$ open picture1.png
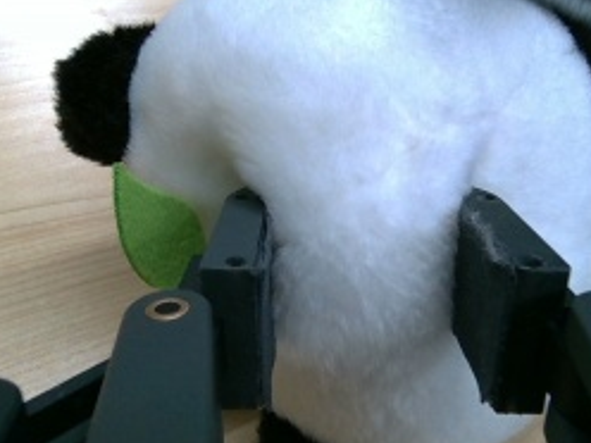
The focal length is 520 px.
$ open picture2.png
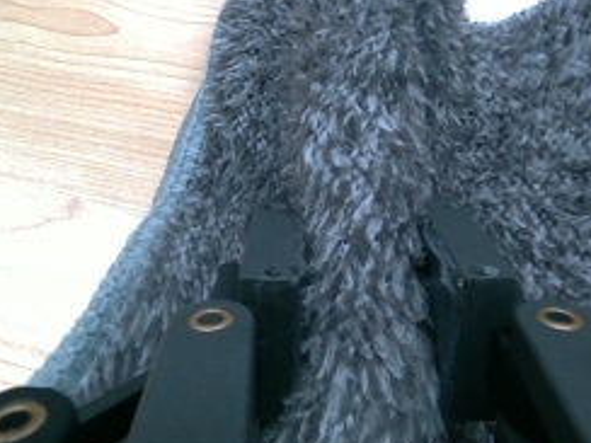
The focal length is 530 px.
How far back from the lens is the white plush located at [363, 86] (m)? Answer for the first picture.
0.099 m
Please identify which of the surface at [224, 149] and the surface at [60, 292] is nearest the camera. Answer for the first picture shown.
The surface at [224, 149]
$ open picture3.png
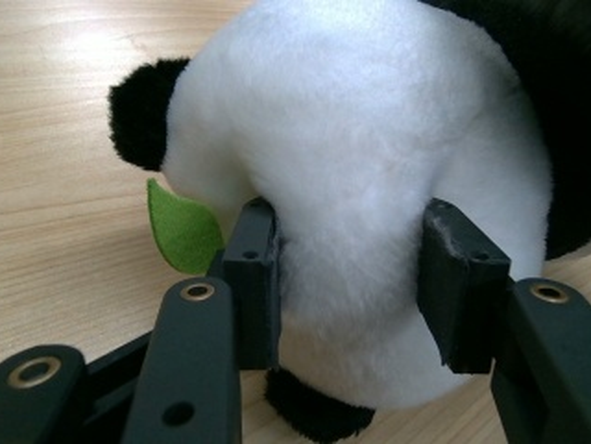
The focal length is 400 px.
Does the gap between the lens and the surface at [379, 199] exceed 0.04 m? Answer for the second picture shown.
Yes
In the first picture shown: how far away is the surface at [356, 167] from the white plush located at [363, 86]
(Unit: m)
0.016 m
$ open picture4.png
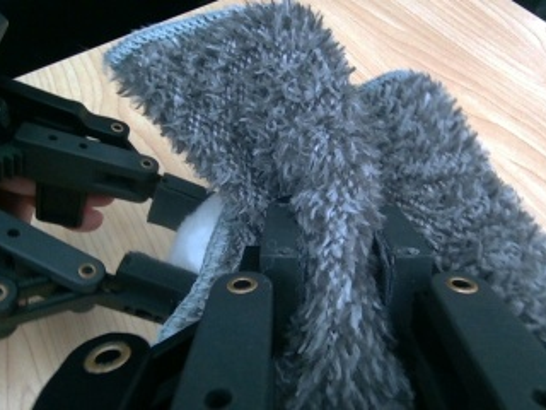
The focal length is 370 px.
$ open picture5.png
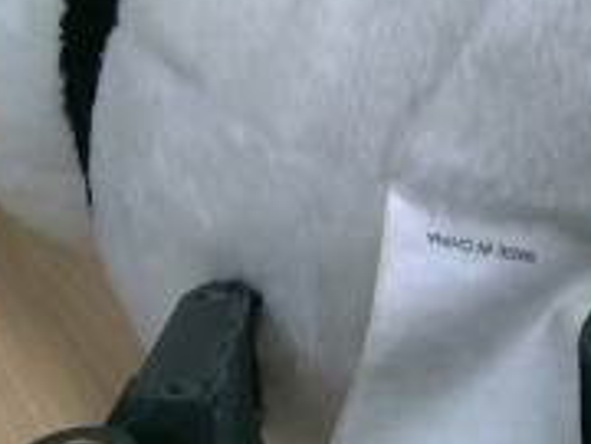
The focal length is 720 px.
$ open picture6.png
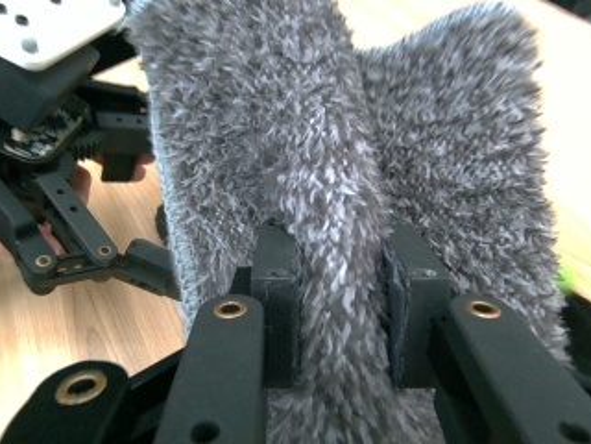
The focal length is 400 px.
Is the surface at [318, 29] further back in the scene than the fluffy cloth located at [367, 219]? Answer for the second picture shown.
Yes
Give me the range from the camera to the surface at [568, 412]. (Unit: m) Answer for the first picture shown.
0.069 m
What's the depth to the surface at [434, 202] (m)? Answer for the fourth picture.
0.103 m
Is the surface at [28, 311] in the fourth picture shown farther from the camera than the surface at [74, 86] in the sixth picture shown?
No
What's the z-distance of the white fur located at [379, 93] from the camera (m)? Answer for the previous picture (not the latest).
0.105 m
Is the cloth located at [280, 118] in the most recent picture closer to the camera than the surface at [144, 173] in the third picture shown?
Yes
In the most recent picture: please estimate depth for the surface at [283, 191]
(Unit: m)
0.090 m
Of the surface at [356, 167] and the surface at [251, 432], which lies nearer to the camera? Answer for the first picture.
The surface at [356, 167]
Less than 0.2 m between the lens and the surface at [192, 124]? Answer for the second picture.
Yes
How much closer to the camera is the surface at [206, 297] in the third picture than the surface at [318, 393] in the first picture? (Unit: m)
0.044 m
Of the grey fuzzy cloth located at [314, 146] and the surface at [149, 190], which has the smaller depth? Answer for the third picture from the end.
The grey fuzzy cloth located at [314, 146]
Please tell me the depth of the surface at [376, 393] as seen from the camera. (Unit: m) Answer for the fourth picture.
0.070 m
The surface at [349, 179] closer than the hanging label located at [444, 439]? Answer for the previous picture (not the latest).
No
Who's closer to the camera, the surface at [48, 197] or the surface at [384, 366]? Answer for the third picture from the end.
The surface at [384, 366]
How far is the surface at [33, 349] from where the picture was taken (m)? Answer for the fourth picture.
0.219 m
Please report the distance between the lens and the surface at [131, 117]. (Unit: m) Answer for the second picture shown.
0.139 m
